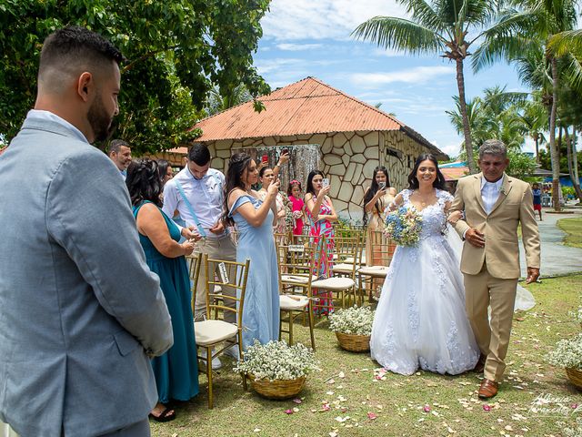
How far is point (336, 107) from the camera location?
584 inches

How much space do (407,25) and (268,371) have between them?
48.9ft

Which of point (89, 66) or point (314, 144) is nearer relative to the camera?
point (89, 66)

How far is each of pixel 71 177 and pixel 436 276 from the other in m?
4.16

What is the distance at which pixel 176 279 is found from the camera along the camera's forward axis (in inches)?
144

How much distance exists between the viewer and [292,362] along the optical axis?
3.94m

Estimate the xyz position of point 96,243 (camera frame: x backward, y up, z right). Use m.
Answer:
(-1.22, -0.07, -0.53)

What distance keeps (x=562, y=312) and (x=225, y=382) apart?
5378mm

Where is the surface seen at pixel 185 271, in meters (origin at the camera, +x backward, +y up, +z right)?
(-3.77, -0.45, -0.89)

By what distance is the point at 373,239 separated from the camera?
25.1ft

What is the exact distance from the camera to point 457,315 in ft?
15.3

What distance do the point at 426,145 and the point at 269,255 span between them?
14.8 meters

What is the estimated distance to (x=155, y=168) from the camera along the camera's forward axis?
3.49 metres

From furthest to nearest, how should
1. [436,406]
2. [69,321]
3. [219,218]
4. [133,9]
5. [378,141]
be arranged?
[378,141] → [133,9] → [219,218] → [436,406] → [69,321]

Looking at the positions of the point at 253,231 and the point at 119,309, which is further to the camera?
the point at 253,231

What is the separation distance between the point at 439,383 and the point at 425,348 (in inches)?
15.0

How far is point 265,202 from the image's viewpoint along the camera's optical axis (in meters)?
4.31

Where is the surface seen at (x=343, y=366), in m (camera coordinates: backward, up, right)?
(-4.86, -1.60, 0.57)

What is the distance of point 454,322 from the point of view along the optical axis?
4605 mm

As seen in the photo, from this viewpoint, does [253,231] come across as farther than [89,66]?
Yes

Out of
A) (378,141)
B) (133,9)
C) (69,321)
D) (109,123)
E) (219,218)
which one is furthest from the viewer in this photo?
(378,141)

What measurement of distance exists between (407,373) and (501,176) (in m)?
2.19

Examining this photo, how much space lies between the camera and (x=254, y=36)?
768 cm
